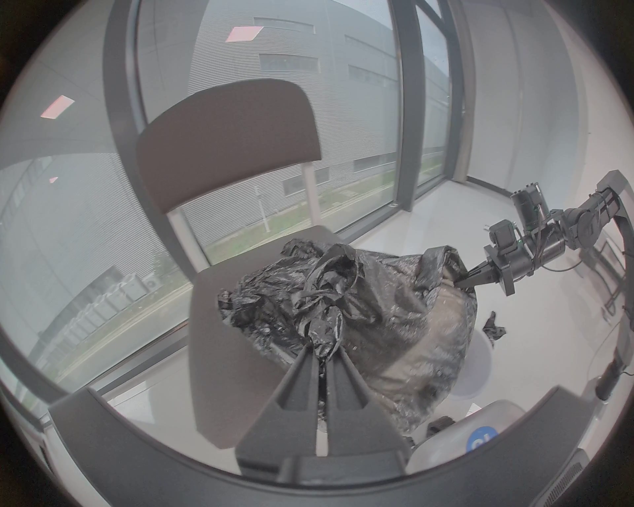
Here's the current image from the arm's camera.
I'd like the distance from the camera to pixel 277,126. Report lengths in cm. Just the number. 29.6
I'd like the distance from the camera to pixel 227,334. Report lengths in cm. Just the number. 23.2
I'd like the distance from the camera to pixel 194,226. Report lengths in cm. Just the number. 52.8
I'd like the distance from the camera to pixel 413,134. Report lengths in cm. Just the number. 95.6
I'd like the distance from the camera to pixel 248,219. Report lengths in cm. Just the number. 66.0
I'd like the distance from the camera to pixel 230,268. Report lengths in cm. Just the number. 35.9
